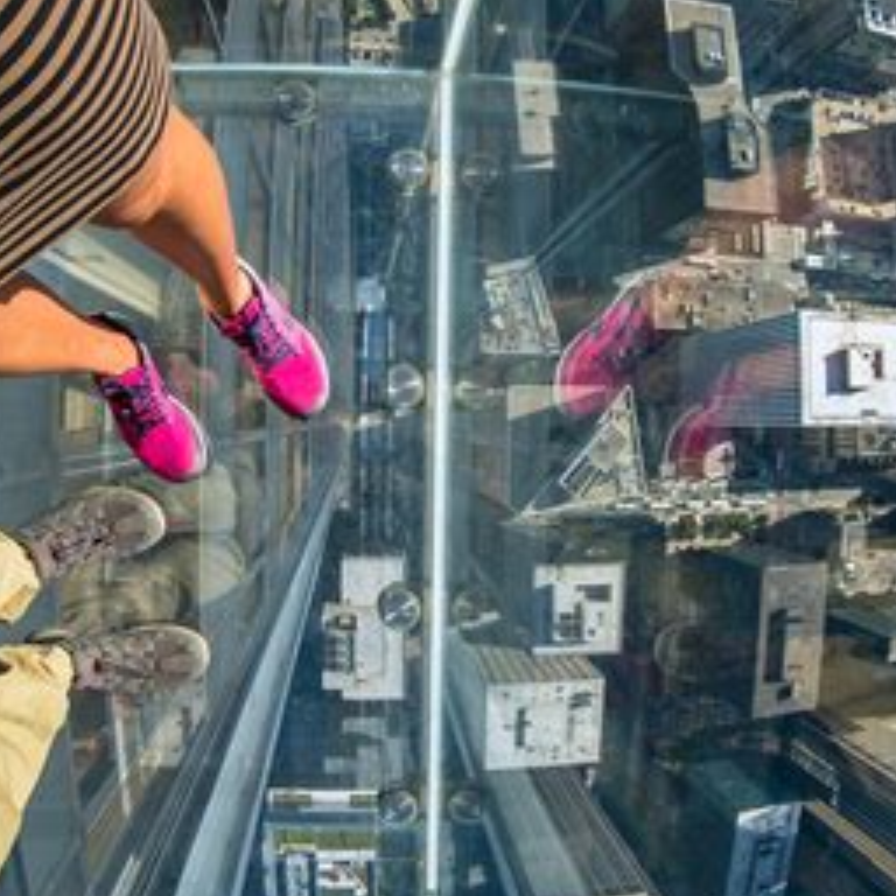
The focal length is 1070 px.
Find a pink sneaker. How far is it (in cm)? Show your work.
Location: (155, 418)
Edge pixels: (99, 316), (194, 477)
Span in pixels = √((194 − 99)² + (477 − 316)²) = 187 px
Actual span ≈ 24.0 cm
Distance from the camera = focal length × actual span / span in pixels = 1070 × 24.0 / 187 = 137.3 cm
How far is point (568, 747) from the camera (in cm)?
171.0
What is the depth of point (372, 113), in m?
1.649
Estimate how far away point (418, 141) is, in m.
1.661
